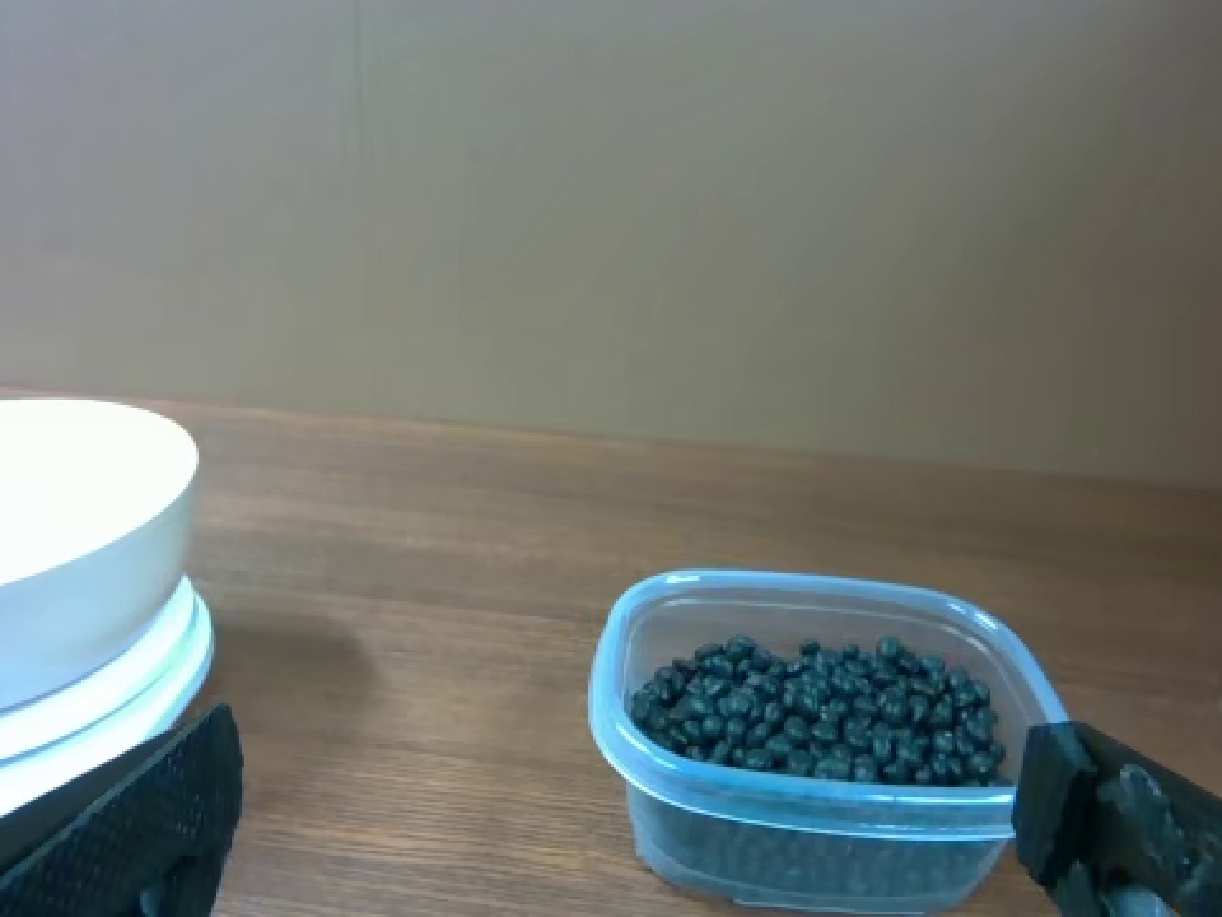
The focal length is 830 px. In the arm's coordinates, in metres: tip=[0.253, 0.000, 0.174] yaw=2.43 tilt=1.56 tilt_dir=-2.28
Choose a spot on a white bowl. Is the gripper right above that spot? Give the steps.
White bowl: at (16, 500)
Spot straight below the gripper: below the picture
Error right in the picture ≈ -0.282 m
Error up in the picture ≈ 0.257 m
Picture right, in the arm's axes = (cos(yaw), sin(yaw)) = (cos(2.43), sin(2.43)) = (-0.757, 0.653)
Picture up, in the arm's axes = (-sin(yaw), cos(yaw)) = (-0.653, -0.757)
Move = error right × picture right + error up × picture up = -0.282 × (-0.757, 0.653) + 0.257 × (-0.653, -0.757) = (0.046, -0.379) m
Target = tip + move = (0.253, 0.000) + (0.046, -0.379) = (0.299, -0.379) m
Length of the move = √(0.046² + (-0.379)²) = 0.382 m
Lined up (within 0.02 m)? 0.382 ≥ 0.02, so no
